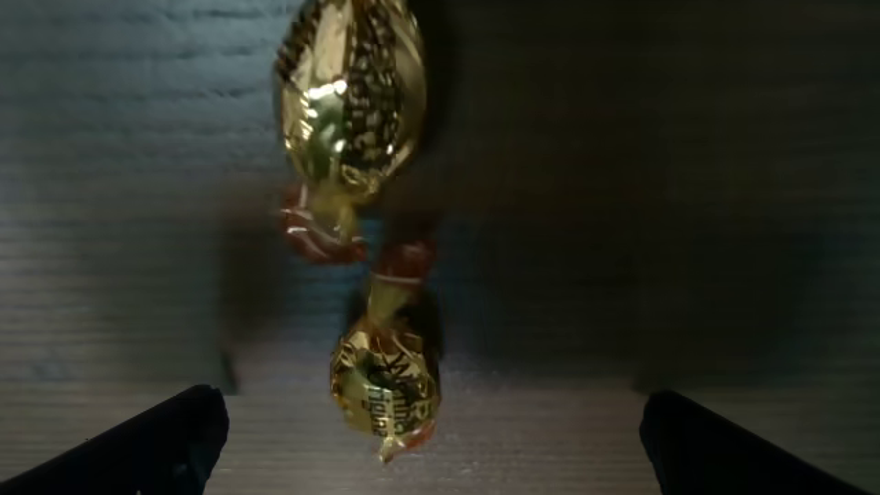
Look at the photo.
Where does the gold-wrapped candy at (382,371) sit, left or right, with respect to the gripper?
left
wrist cam: the gold-wrapped candy at (382,371) above or below the jaws' center line, how far
(Unit: centimeters) Number only. Count down as positive.
-1.5
